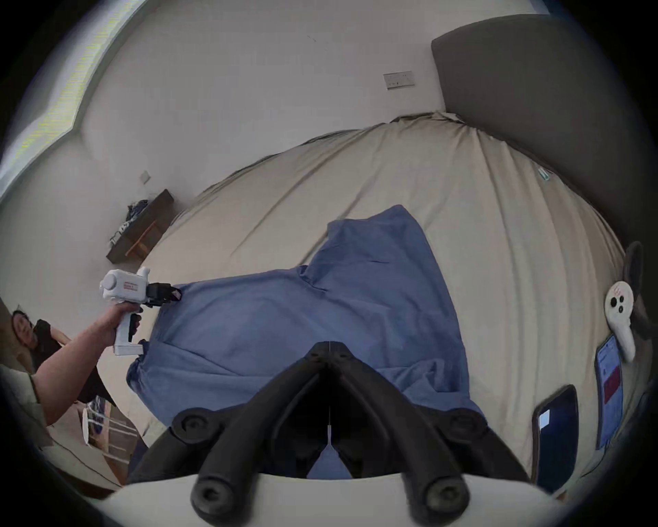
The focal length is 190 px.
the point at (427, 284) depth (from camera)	234 mm.
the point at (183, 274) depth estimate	495 mm.
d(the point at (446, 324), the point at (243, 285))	346 mm.
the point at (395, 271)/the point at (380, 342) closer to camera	The point at (380, 342).
